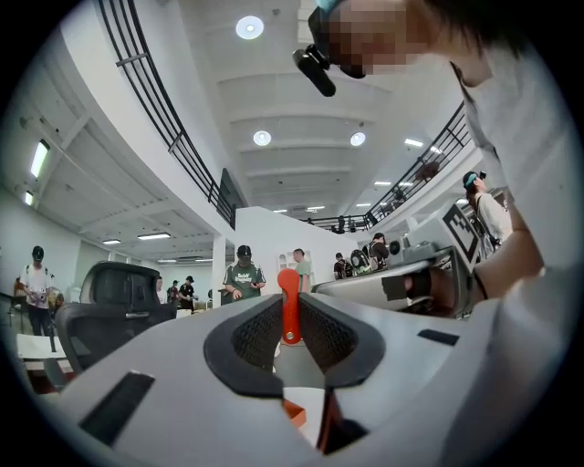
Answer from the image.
Prompt: Can you tell me whether the spot at <276, 225> or the utility knife at <288, 306> is closer to the camera?
Response: the utility knife at <288, 306>

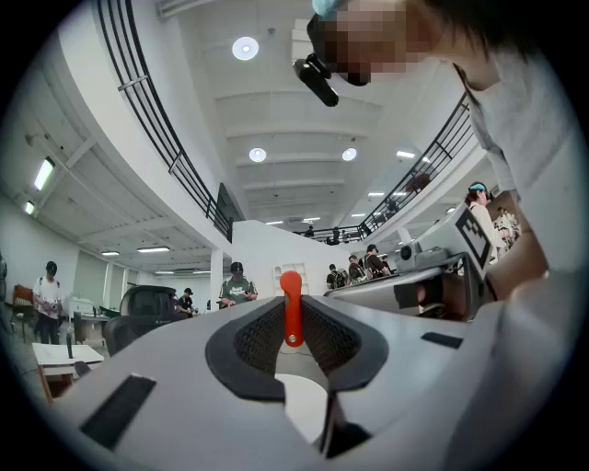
Prompt: Can you tell me whether the spot at <409, 184> or the utility knife at <291, 306> is closer to the camera?
Response: the utility knife at <291, 306>

